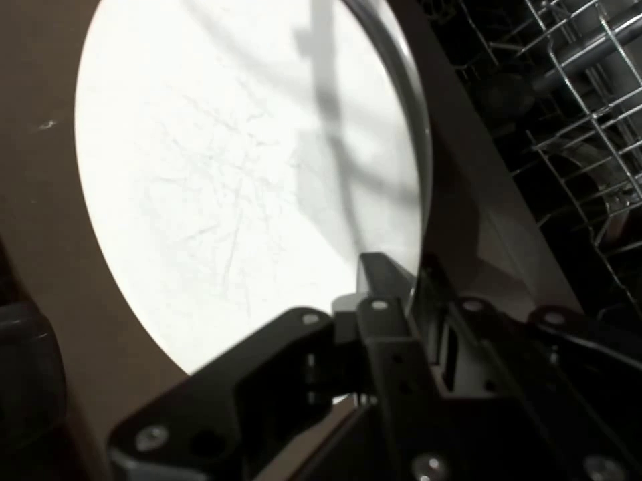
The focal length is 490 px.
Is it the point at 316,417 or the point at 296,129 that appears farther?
the point at 296,129

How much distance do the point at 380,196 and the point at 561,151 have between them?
34.5cm

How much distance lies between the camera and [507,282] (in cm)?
18.2

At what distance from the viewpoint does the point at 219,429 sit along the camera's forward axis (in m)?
0.087

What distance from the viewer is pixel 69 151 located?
36.8 cm

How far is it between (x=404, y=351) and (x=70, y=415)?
0.529 metres

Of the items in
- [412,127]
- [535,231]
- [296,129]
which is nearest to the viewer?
[412,127]

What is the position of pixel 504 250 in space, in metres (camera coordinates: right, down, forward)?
(0.067, 0.004, 0.181)

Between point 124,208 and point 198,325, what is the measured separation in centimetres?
6.8

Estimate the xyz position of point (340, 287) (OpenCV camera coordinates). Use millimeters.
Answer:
(7, 17, 181)

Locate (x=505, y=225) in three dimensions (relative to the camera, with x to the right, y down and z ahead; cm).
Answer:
(7.0, -0.6, 18.8)

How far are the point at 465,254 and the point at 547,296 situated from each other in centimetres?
3.5

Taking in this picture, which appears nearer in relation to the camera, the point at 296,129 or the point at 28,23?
the point at 296,129

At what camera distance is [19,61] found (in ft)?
1.232

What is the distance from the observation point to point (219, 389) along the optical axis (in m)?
0.095

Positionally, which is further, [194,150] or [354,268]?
[194,150]

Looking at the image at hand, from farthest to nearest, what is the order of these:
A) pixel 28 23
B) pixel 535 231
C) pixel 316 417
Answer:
1. pixel 28 23
2. pixel 535 231
3. pixel 316 417

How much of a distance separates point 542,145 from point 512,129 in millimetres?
29

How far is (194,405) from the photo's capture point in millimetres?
91

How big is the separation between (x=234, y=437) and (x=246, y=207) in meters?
0.124

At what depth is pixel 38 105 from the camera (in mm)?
378

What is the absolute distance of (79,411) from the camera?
50.2 cm

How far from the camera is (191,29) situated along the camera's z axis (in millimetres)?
185
